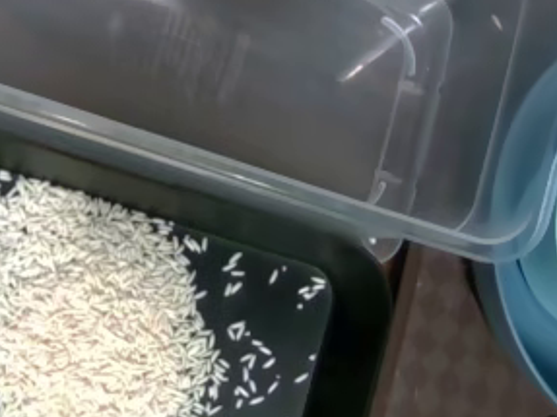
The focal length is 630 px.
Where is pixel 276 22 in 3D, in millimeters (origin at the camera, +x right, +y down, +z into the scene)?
(-2, -87, 298)

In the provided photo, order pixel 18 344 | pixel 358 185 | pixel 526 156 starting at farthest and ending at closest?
pixel 358 185 > pixel 18 344 > pixel 526 156

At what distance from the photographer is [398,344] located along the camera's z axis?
0.305 meters

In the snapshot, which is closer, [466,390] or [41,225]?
[41,225]

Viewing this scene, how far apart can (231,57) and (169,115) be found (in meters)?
0.040

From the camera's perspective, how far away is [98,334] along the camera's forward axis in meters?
0.262

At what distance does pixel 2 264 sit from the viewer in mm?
254

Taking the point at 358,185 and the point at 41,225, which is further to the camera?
the point at 358,185

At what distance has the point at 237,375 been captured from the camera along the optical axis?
279 millimetres

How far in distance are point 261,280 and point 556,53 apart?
14.8cm

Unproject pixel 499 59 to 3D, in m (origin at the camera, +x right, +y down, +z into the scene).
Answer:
(0.087, -0.059, 0.257)

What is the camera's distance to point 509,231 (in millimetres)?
209

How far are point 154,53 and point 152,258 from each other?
9.2 centimetres

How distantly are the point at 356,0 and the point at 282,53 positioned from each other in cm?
4.6

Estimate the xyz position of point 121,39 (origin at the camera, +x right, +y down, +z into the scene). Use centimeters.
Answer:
(-7.0, -7.5, 27.9)

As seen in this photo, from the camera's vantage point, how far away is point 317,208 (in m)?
0.193

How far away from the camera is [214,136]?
0.285 metres

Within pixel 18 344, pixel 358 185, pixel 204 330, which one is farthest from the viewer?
pixel 358 185

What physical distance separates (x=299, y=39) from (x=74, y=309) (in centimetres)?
16.0

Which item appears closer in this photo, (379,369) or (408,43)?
(379,369)

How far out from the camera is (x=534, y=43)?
239 millimetres

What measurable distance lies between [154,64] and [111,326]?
11.7 centimetres

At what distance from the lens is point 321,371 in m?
0.290
